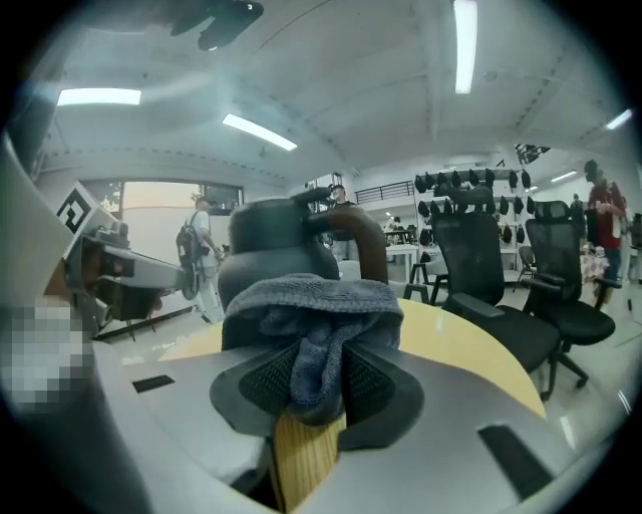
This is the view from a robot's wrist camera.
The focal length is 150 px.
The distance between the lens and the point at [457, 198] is 62.7 cm.
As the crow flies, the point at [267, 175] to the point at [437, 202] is 393.0 cm.
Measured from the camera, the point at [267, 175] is 364.4 cm away.
